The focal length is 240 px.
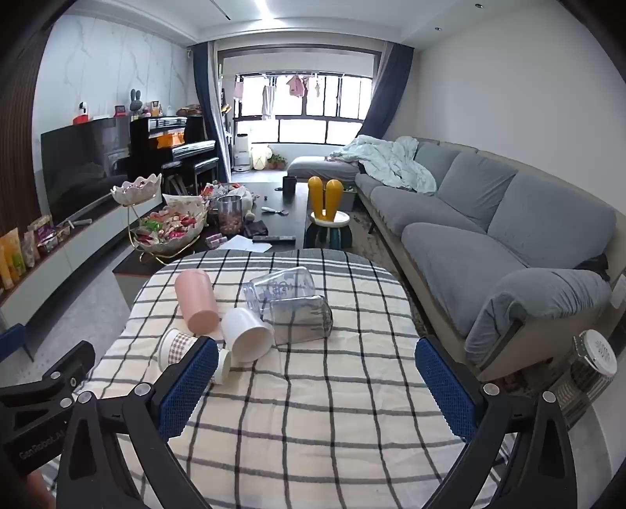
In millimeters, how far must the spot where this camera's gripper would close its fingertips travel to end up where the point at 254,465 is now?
222

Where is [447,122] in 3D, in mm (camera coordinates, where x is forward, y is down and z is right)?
(2013, -1630, 1443)

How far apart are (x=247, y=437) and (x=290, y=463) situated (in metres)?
0.064

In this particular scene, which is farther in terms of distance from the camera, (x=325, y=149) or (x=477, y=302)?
(x=325, y=149)

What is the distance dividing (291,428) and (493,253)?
44.39 inches

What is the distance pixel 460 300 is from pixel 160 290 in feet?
2.776

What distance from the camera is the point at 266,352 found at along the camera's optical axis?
1.169ft

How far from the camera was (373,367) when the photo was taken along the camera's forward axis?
13.68 inches

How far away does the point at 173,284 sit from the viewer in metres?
0.480

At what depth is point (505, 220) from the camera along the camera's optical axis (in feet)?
3.438

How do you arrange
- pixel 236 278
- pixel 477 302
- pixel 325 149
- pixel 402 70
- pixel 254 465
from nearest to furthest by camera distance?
pixel 254 465
pixel 236 278
pixel 477 302
pixel 402 70
pixel 325 149

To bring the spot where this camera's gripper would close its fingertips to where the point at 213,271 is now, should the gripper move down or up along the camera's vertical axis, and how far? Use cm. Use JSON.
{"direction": "up", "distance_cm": 3.2}

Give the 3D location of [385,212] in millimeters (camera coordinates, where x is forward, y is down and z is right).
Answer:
(1418, -350, 425)

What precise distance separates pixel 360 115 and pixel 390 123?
4.890 feet

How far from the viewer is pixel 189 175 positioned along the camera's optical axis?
236.2cm

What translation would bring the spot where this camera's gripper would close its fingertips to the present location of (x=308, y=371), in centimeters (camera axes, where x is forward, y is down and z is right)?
(20.9, 11.6, -1.3)

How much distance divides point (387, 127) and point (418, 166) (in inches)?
54.93

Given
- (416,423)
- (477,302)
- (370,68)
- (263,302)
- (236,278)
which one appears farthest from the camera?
(370,68)

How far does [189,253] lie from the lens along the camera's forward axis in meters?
0.747

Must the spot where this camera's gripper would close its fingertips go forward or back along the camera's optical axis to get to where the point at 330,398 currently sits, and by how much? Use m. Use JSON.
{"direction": "forward", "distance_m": 0.171}

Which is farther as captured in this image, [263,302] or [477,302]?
[477,302]

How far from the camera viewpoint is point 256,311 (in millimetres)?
366

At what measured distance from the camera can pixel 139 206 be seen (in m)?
1.678

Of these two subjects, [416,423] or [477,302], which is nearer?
[416,423]

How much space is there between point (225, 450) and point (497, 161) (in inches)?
77.50

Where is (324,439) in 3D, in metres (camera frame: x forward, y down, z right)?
(0.247, 0.211, 0.010)

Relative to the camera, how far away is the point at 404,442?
0.236 meters
